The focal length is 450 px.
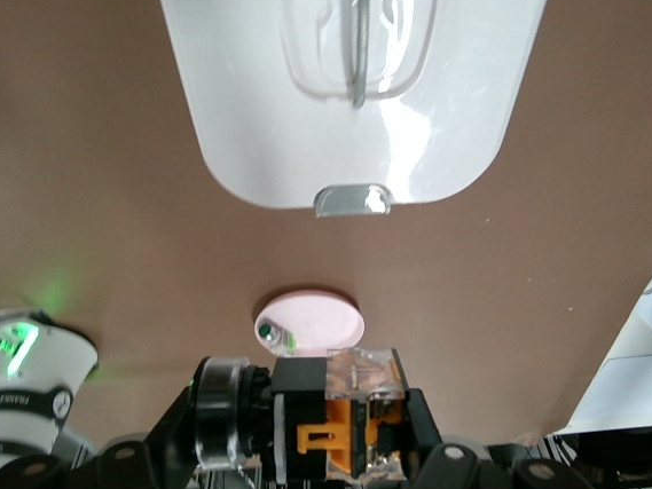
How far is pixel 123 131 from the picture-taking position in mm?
490

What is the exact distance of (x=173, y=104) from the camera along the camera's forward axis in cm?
47.1

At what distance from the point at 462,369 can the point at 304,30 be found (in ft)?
2.505

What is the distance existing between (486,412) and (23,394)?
36.10 inches

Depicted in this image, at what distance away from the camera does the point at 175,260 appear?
0.633 metres

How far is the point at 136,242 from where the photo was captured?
0.606 metres

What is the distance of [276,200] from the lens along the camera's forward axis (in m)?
0.370

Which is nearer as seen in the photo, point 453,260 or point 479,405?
point 453,260

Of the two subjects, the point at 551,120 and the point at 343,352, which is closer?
the point at 343,352

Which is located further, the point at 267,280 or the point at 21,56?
the point at 267,280

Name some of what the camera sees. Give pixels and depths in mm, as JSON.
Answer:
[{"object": "orange switch", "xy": [345, 426], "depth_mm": 126}]

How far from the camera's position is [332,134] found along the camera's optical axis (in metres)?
0.329

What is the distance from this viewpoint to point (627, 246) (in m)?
0.646

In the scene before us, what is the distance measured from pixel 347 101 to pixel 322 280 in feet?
1.286

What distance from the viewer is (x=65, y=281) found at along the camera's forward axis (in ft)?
2.146

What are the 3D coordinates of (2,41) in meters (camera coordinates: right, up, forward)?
(-0.305, 0.191, 0.423)

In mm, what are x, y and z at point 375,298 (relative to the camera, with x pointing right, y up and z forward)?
(79, -86, 708)

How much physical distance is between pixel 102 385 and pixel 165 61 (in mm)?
685
